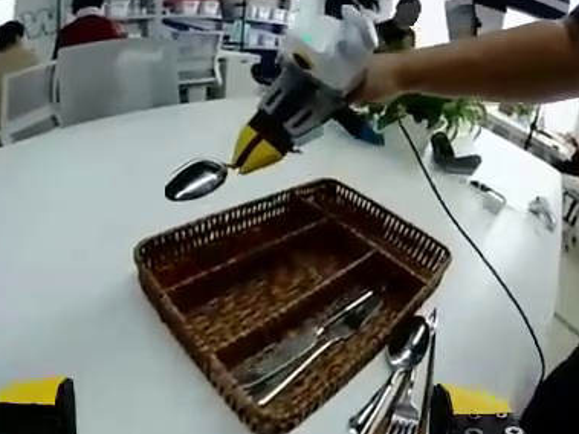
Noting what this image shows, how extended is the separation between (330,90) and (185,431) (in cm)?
34.4

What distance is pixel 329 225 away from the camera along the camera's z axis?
44.8 centimetres

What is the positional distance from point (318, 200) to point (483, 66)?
34.6cm

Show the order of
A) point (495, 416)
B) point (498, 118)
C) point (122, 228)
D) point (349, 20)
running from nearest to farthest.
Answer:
point (495, 416) < point (349, 20) < point (122, 228) < point (498, 118)

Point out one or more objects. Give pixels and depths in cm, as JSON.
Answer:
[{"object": "basket", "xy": [208, 359], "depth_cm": 24.3}]

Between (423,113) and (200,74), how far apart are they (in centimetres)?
236.3

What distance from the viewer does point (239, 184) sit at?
591mm

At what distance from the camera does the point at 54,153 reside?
24.55 inches

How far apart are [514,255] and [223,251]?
562 mm

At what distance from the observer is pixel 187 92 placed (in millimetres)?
2755

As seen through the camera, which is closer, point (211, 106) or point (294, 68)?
point (294, 68)

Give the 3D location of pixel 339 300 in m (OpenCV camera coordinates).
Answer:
(0.062, 0.099, 0.375)

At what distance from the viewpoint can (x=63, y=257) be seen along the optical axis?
1.190ft

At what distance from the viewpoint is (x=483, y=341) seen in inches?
13.86

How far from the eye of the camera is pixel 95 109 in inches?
36.93

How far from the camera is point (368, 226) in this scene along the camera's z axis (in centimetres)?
51.1

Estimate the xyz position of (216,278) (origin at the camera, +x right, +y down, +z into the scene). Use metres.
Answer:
(-0.080, 0.068, 0.343)
